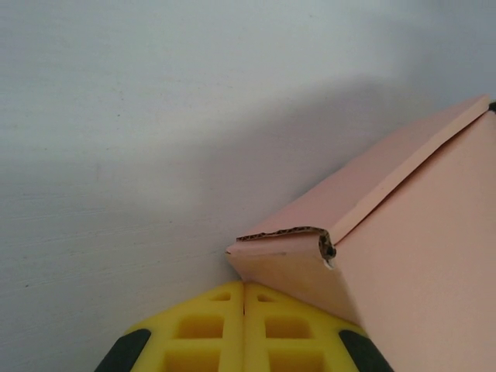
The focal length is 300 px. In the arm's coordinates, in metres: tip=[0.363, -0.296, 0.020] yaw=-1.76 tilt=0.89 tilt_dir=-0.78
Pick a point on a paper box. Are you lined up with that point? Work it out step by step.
Paper box: at (407, 213)
Spot straight below the gripper: (251, 298)
Offset right in the picture ≈ 0.028 m
Offset up in the picture ≈ 0.025 m
Picture right, in the arm's axes = (cos(yaw), sin(yaw)) = (cos(-1.76), sin(-1.76)) = (-0.188, -0.982)
Picture up, in the arm's axes = (-sin(yaw), cos(yaw)) = (0.982, -0.188)
Move = offset right × picture right + offset up × picture up = 0.028 × (-0.188, -0.982) + 0.025 × (0.982, -0.188) = (0.019, -0.032) m
Target = tip + move = (0.363, -0.296) + (0.019, -0.032) = (0.382, -0.328) m
Distance to move = √(0.019² + (-0.032)²) = 0.037 m
Lined up (within 0.02 m)? 0.037 ≥ 0.02, so no
